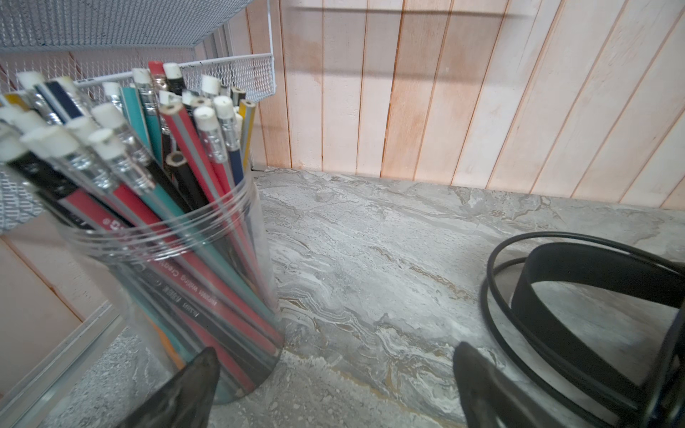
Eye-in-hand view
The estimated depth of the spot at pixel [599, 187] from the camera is forty-three centimetres.
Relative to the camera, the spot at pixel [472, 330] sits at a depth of twenty-two centimetres.
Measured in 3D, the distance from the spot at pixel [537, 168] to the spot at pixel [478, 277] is thirty centimetres.
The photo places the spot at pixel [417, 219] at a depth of thirty-five centimetres.
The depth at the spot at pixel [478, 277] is twenty-seven centimetres.
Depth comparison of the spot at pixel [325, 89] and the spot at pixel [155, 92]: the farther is the spot at pixel [325, 89].
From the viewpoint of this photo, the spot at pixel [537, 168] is forty-three centimetres away.
